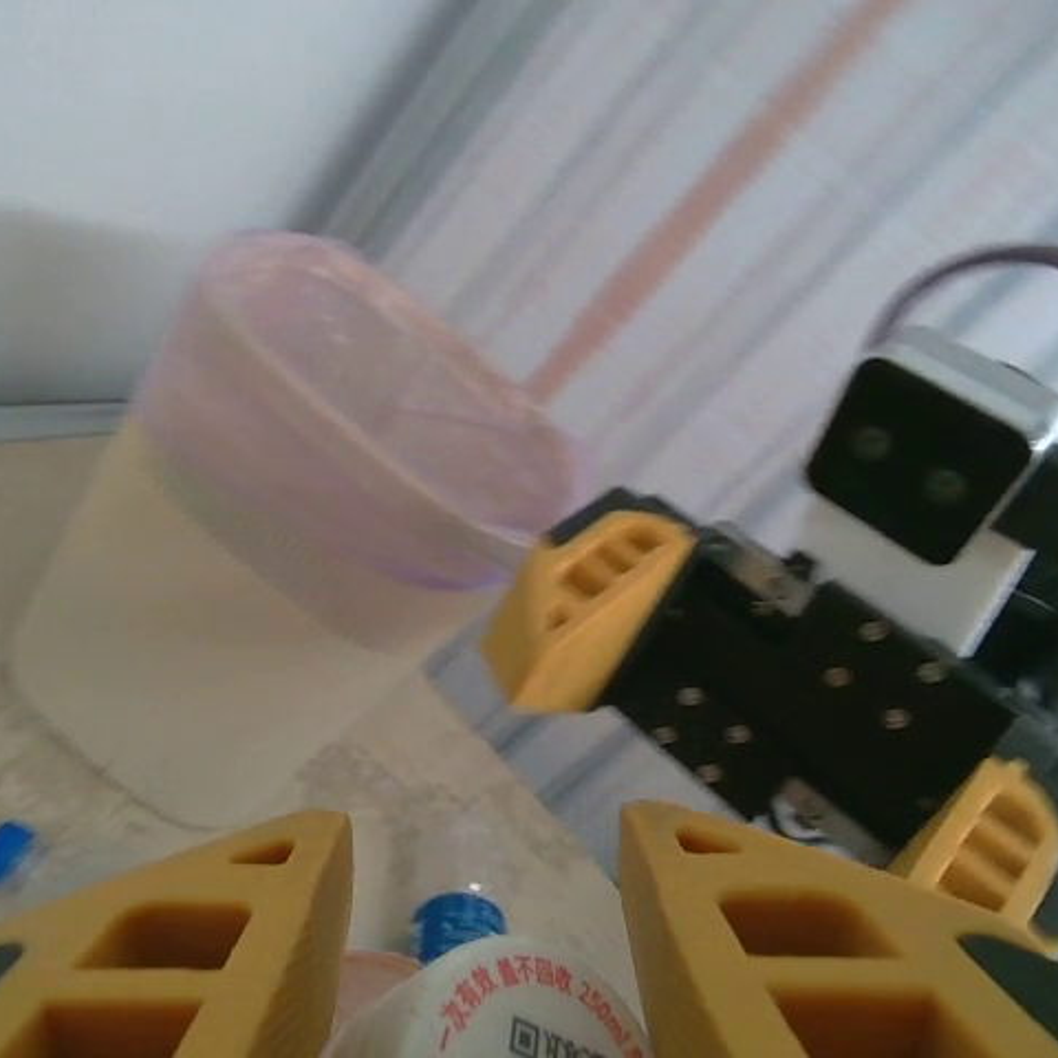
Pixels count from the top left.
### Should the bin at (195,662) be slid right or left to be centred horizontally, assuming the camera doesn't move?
Right.

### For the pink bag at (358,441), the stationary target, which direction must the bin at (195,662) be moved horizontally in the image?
Right.

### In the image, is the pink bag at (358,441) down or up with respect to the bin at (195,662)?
Up.

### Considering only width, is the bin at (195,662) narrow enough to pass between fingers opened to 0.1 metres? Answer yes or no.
No.

